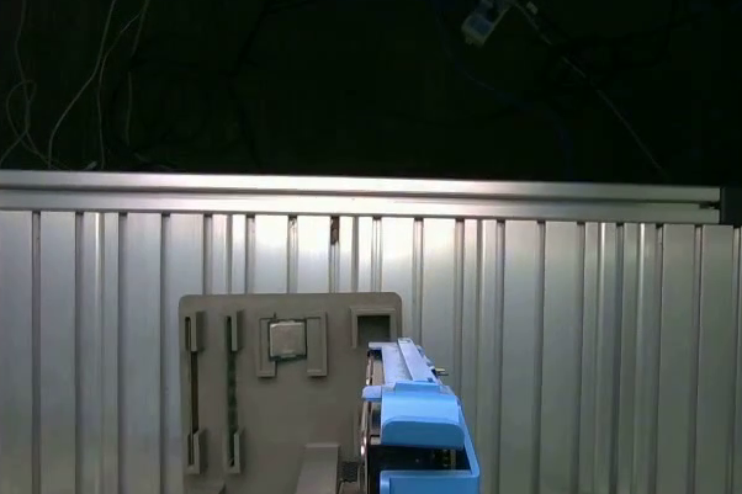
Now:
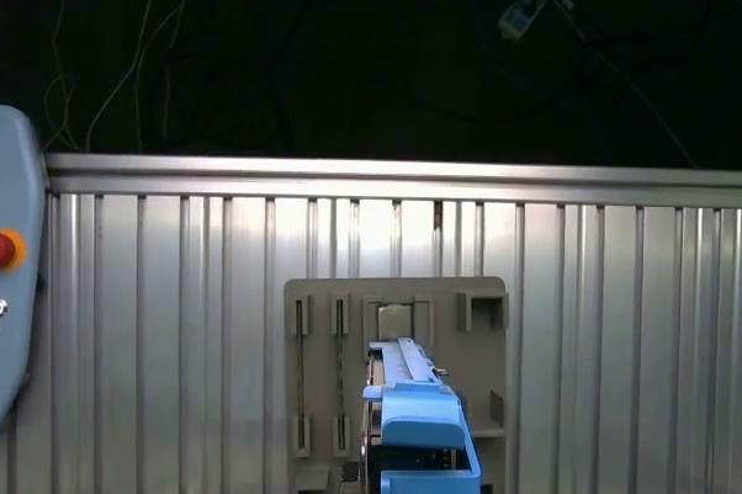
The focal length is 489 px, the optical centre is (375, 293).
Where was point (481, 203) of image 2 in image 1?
[378, 218]
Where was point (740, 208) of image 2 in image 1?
[643, 223]
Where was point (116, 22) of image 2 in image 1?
[78, 27]
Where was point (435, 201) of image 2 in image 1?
[332, 216]
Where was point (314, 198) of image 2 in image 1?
[210, 214]
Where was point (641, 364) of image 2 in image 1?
[543, 380]
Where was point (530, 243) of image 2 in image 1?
[429, 258]
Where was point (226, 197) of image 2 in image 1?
[121, 213]
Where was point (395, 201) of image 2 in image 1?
[291, 216]
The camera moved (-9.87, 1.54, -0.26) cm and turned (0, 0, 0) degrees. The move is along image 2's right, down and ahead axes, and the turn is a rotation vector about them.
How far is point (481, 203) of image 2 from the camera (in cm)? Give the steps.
Same point in image 1: (378, 218)
Lens distortion: small
Without the rotation = (378, 218) rotated by (0, 0, 0) degrees = (378, 218)
Disparity in x = 378 - 481 = -103 px
Pixels from centre = 378 - 375 = 3 px
Depth = (focal length × move right - pixels from centre × move ahead) / disparity = (489 × (-9.87) - 3 × (-0.26)) / (-103) = (-4826.43 - (-0.78)) / (-103) = -4825.65 / (-103) = 46.9 cm
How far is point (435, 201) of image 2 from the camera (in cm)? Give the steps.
Same point in image 1: (332, 216)
Lens distortion: small
Without the rotation = (332, 216) rotated by (0, 0, 0) degrees = (332, 216)
Disparity in x = 332 - 435 = -103 px
Pixels from centre = 332 - 375 = -43 px
Depth = (focal length × move right - pixels from centre × move ahead) / disparity = (489 × (-9.87) - (-43) × (-0.26)) / (-103) = (-4826.43 - 11.18) / (-103) = -4837.61 / (-103) = 47.0 cm
